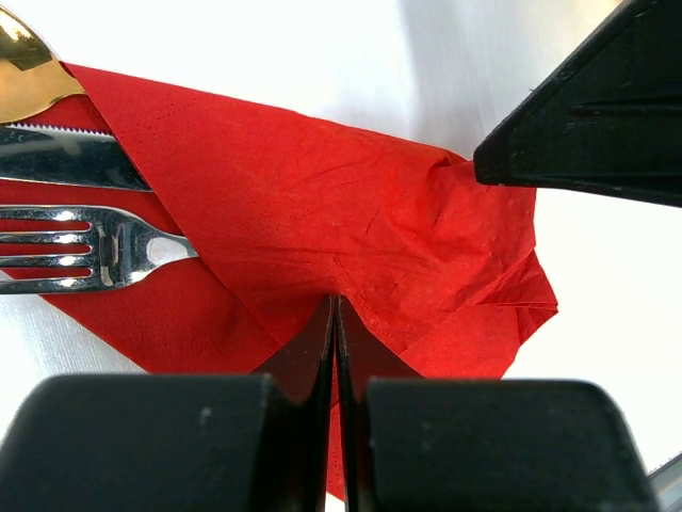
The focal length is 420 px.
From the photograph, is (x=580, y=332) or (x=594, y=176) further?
(x=580, y=332)

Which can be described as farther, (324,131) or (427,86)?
(427,86)

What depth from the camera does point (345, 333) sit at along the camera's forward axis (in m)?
0.109

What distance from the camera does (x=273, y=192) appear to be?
0.142 m

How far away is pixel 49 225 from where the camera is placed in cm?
12.4

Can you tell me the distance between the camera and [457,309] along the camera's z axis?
0.170m

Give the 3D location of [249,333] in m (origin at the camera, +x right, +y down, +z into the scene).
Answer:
(-0.032, 0.026, 0.147)

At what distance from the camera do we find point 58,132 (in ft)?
0.410

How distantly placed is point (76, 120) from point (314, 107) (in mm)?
79

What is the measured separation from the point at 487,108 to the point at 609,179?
83 mm

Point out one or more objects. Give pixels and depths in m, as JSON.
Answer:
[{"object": "slim shiny metal fork", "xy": [96, 245], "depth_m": 0.129}, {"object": "silver serrated blade", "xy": [64, 160], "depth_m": 0.126}, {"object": "metal spoon", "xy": [21, 64], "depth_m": 0.119}]

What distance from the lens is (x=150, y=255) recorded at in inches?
5.30

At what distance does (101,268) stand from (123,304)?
1.3 cm

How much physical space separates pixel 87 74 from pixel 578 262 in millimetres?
224

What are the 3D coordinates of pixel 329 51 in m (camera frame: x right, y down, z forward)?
(-0.005, -0.079, 0.160)

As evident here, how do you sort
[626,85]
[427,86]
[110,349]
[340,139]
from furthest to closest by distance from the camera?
[427,86]
[340,139]
[110,349]
[626,85]

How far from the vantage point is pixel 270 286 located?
0.146 m

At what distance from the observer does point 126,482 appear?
3.0cm
